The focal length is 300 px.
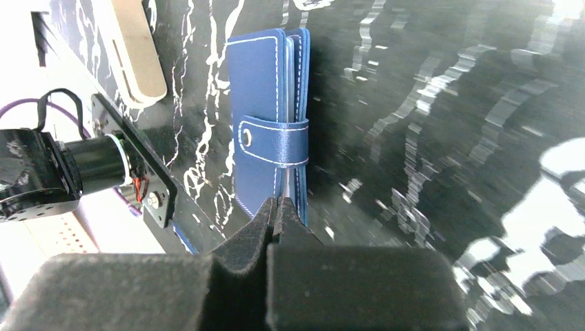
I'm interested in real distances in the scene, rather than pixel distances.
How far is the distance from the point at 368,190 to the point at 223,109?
4.98 inches

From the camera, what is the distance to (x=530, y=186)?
115mm

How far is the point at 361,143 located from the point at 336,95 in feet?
0.094

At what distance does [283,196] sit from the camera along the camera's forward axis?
152 mm

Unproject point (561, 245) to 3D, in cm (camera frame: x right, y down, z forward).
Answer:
(10.3, 3.0, 11.3)

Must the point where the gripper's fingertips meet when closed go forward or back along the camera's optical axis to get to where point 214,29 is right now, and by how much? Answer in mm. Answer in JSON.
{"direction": "forward", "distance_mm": 59}

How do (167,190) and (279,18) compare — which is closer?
(279,18)

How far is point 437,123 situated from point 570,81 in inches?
1.73

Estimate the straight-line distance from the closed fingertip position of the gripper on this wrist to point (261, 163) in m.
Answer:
0.023

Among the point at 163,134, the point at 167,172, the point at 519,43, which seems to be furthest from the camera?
the point at 167,172

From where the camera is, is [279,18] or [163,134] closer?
[279,18]

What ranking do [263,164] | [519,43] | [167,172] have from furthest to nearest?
[167,172], [263,164], [519,43]

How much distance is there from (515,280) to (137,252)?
18.73 inches

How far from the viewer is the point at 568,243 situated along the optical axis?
11.2 centimetres

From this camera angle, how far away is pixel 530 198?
0.116 meters

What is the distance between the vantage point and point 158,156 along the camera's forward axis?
31.8 centimetres

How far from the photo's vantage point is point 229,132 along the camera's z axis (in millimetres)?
228

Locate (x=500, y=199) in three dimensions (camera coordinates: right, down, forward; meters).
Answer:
(0.086, 0.013, 0.123)

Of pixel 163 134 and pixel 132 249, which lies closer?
pixel 163 134

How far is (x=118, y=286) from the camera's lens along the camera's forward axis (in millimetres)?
31

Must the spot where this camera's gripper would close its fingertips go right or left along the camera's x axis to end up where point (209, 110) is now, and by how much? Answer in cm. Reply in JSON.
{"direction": "left", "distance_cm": 5.9}

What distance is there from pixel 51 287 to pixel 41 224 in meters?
0.765

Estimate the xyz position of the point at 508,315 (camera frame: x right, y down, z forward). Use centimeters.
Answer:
(9.6, 6.6, 13.3)

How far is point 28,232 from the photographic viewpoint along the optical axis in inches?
23.16

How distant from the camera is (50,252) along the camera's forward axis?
1.911 ft

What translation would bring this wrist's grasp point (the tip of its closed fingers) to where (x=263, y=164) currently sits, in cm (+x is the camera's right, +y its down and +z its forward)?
(-0.8, -2.0, 0.5)

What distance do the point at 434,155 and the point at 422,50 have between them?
4.6 centimetres
